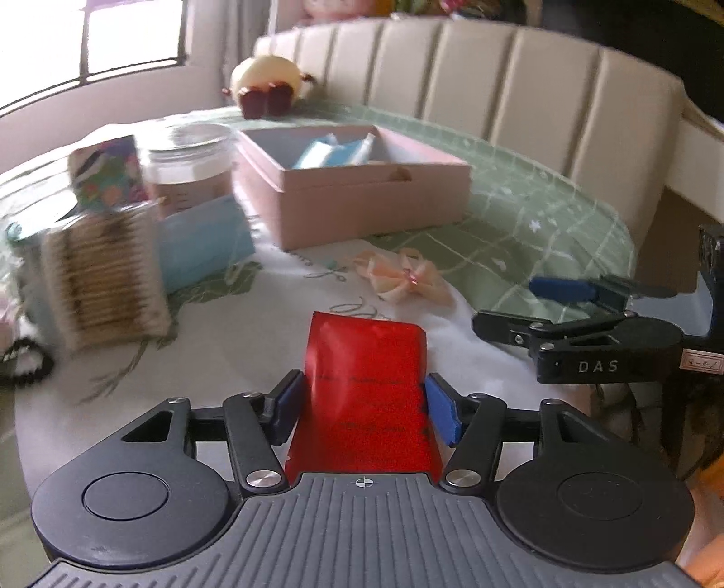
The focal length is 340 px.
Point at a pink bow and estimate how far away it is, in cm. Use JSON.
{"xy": [401, 276], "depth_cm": 22.5}
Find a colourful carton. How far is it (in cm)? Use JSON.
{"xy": [109, 174], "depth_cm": 16.1}
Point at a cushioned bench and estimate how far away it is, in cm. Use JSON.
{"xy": [521, 95], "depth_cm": 53.9}
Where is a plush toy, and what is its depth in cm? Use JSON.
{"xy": [267, 86], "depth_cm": 80.4}
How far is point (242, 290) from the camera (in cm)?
21.0
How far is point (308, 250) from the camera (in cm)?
25.5
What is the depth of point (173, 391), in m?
0.143
